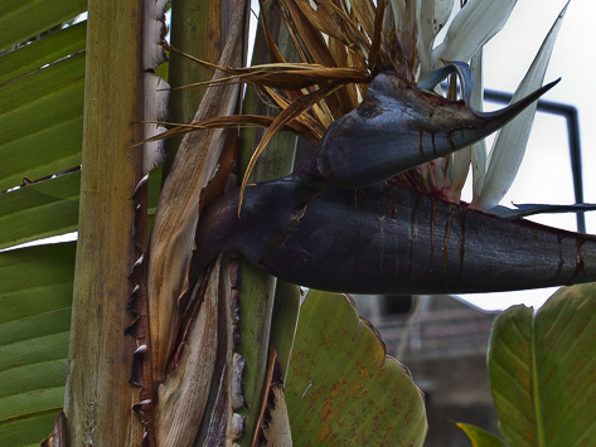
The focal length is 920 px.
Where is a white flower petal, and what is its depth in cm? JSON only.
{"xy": [515, 127], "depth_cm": 63.3}
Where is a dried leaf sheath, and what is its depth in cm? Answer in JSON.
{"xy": [189, 202], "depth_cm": 62.8}
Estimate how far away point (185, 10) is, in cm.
68.3
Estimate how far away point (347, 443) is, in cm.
90.2
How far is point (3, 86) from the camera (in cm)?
82.1
